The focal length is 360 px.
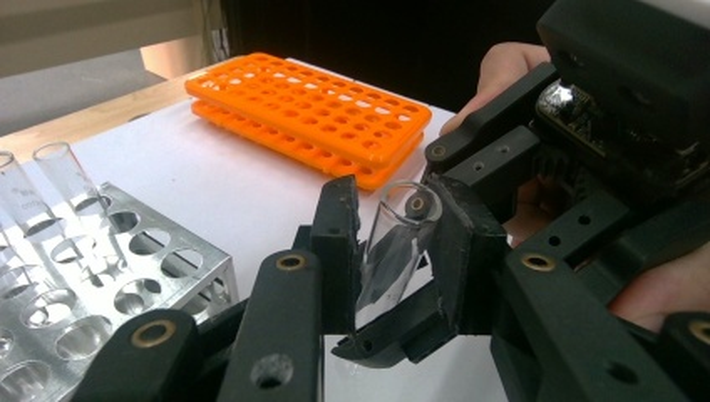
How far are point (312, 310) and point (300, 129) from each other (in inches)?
11.42

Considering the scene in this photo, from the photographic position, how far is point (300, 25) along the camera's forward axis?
4.219 feet

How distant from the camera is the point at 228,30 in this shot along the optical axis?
136.1cm

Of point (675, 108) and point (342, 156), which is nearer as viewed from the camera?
point (675, 108)

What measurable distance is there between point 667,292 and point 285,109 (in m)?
0.32

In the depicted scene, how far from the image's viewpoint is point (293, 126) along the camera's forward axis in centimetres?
33.7

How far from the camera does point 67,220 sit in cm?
18.8

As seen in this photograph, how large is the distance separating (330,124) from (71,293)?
0.24 m

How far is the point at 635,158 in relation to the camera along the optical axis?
0.315ft

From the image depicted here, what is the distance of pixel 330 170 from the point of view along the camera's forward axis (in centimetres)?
34.1

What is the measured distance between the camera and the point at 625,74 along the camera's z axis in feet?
0.26

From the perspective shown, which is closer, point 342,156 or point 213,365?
point 213,365

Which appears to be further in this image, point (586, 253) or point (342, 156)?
point (342, 156)

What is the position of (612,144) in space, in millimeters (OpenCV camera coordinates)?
(71, -16, 100)

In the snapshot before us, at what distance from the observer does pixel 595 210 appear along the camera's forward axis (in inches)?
3.87

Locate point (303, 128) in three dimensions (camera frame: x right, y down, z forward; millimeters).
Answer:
(-47, -67, 334)

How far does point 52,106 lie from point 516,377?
224.5cm

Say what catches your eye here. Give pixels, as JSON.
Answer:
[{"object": "clear glass tube", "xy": [394, 252]}]
